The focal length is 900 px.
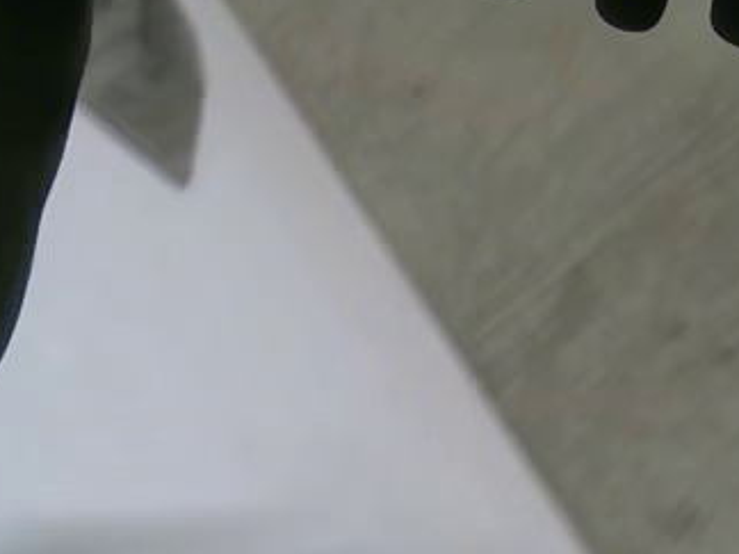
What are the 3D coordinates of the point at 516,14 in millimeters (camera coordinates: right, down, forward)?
(123, -217, 754)

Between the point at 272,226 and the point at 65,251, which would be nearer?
the point at 65,251

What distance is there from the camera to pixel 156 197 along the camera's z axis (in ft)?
1.58

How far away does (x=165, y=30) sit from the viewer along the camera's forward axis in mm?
589

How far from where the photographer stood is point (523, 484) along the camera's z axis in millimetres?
627

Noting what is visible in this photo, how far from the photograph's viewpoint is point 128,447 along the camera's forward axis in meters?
0.32

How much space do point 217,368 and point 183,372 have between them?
2.6 cm

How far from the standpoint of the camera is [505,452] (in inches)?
25.35

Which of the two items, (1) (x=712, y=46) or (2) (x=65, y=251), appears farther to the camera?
(1) (x=712, y=46)

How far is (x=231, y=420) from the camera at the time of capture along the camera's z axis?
15.09 inches

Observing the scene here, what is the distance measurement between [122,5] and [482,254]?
12.52 inches

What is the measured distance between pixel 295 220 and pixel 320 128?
0.755ft

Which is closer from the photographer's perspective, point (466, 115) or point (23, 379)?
point (23, 379)

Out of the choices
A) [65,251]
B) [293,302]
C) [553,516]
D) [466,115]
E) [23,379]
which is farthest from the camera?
[466,115]

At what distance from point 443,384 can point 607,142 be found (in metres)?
0.23

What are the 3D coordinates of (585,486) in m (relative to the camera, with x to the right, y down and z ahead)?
(0.159, 0.155, 0.643)

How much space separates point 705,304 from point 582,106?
0.621 ft

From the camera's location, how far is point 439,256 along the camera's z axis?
0.75m

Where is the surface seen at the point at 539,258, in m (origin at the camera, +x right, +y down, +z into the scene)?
(0.134, -0.014, 0.700)

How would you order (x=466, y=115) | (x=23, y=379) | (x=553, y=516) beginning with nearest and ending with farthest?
(x=23, y=379) → (x=553, y=516) → (x=466, y=115)

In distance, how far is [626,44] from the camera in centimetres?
69.6

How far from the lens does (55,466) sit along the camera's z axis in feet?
0.95
